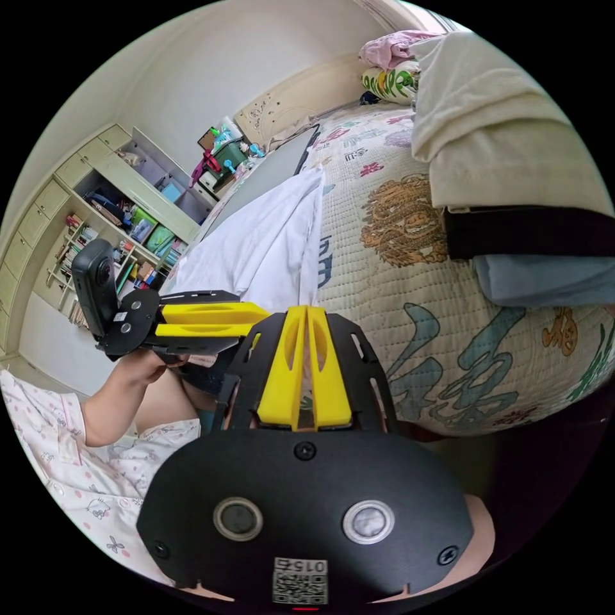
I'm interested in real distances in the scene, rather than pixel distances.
The vector from the point at (294,234) to the point at (152,234) has a length of 113.0 inches.
The camera is separated from the point at (152,234) by 74.5 inches.
From the camera's viewpoint, the farther of the point at (294,234) and the point at (402,456) is the point at (294,234).
Of the point at (167,269) and the point at (275,255), the one nearer the lens is the point at (275,255).
Straight-line distance, the point at (416,260) to the point at (437,293): 1.6 inches.
The point at (416,260) sits 6.0 inches from the camera.
